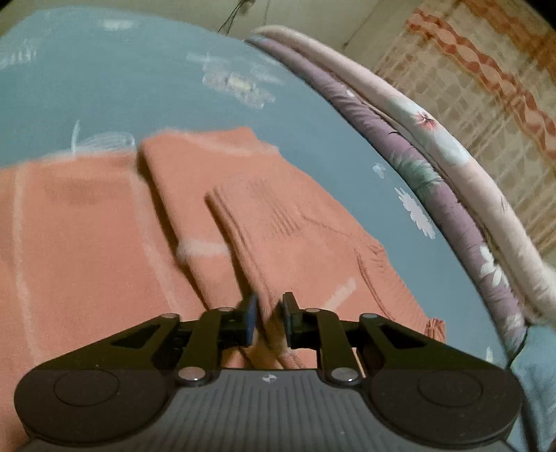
I'm trying to tell which is farther from the camera, point x=261, y=260 or point x=449, y=78.
point x=449, y=78

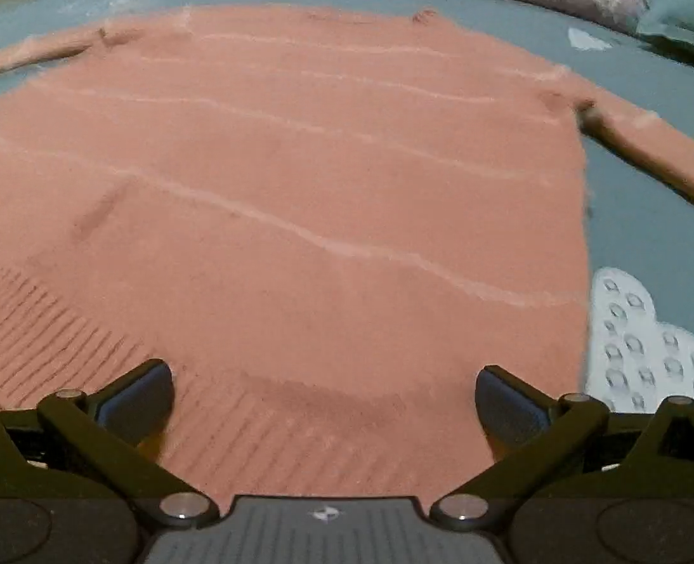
I'm trying to tell which is farther from the camera, point x=432, y=175 or point x=608, y=273.
point x=432, y=175

